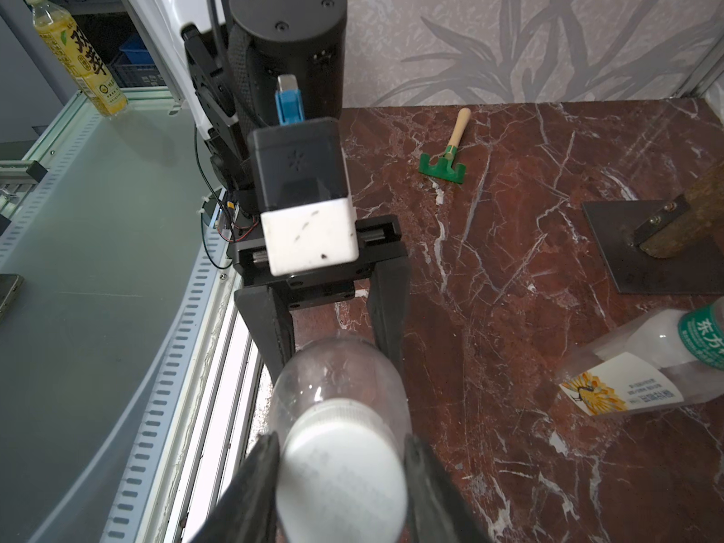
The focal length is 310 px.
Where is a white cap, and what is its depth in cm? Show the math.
Location: (341, 483)
Endpoints: (279, 470), (402, 470)
Size in pixels = 402 - 279 = 123 px
Physical size ≈ 3.5 cm
Distance from the camera = focal length · physical size / size in pixels = 310 · 3.5 / 123 = 8.8 cm
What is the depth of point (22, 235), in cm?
54.3
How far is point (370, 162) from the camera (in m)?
0.546
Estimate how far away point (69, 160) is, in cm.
63.1
